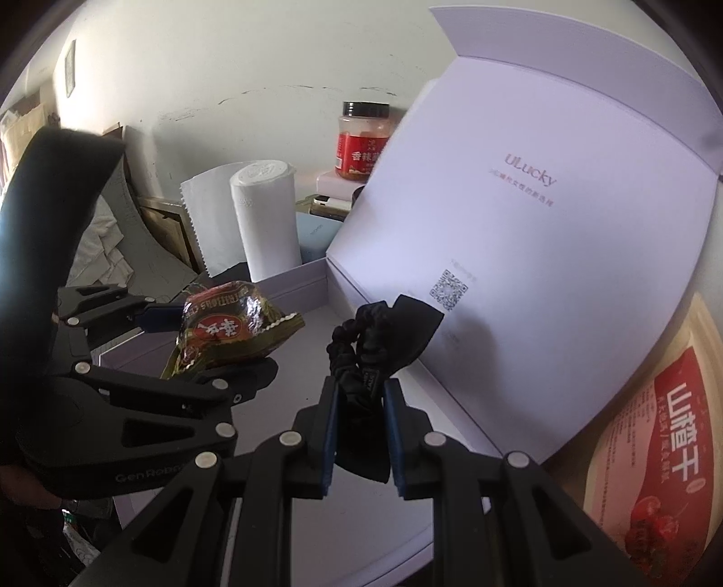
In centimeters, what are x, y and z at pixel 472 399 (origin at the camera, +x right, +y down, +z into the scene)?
(6.5, 5.1, 14.7)

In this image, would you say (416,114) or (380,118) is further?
(380,118)

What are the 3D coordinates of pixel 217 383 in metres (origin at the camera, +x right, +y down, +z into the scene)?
(-0.061, 0.030, 0.106)

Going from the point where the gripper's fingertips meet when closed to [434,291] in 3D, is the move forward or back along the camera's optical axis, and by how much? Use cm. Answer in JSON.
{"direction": "forward", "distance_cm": 3.7}

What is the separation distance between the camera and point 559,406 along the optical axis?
4.36 inches

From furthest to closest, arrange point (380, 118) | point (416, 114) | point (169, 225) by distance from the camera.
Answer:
point (169, 225), point (380, 118), point (416, 114)

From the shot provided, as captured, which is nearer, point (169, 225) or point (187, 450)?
point (187, 450)

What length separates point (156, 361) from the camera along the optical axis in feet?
0.622

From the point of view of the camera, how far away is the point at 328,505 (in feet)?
0.503

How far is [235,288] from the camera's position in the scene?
149 mm

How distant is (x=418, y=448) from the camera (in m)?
0.072

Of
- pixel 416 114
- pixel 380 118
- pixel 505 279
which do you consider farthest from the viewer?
pixel 380 118

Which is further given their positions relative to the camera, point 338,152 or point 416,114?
point 338,152

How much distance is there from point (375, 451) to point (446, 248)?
0.122 m

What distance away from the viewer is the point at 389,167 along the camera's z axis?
0.648 feet

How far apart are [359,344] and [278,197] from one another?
0.486 feet

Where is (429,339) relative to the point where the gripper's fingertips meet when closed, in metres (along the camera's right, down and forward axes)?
(0.033, -0.023, 0.005)

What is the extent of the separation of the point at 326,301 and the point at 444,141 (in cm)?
18.0

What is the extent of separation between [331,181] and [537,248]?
0.997ft

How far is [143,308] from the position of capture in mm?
130

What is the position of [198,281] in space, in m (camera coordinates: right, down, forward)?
(-0.197, -0.038, 0.298)

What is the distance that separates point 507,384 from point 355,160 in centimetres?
30.4

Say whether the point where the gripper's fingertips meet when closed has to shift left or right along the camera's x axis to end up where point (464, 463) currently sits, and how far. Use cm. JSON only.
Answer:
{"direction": "right", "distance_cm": 2.7}

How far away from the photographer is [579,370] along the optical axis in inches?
4.16

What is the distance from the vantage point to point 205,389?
0.097 meters

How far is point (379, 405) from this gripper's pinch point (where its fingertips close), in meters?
0.020

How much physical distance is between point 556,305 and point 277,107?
48.1 centimetres
